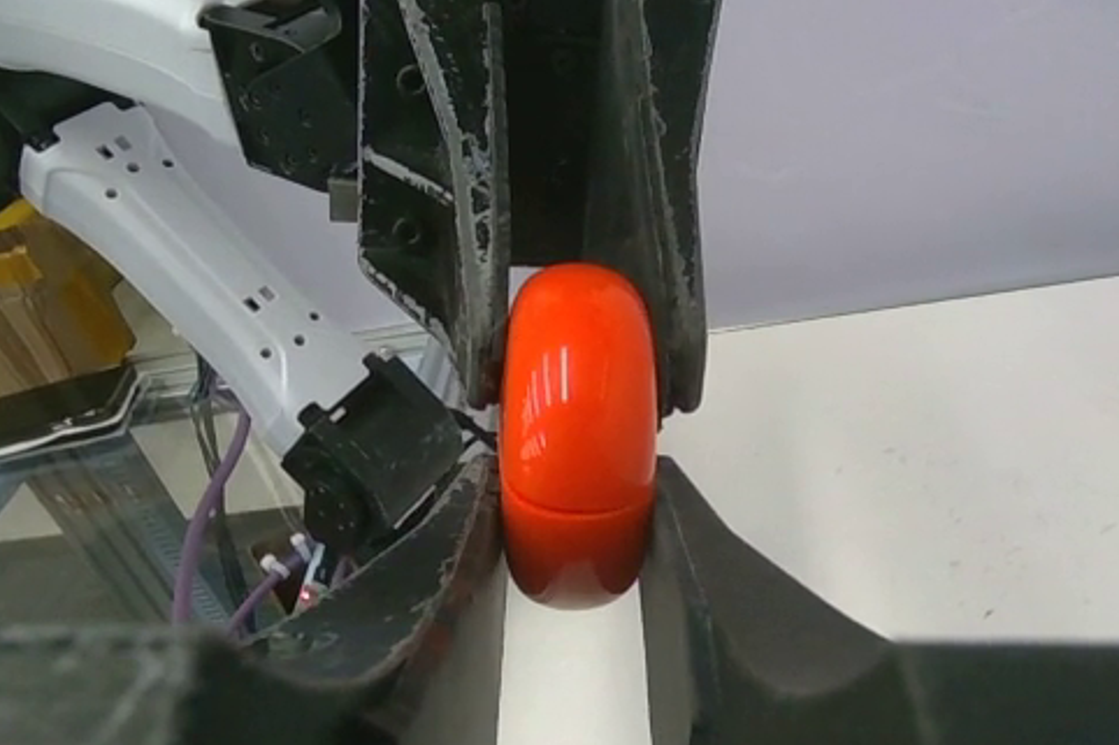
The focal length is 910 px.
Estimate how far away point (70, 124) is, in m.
0.44
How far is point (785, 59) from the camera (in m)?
0.66
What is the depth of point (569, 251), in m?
0.20
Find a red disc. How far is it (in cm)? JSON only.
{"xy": [579, 418], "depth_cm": 11.2}
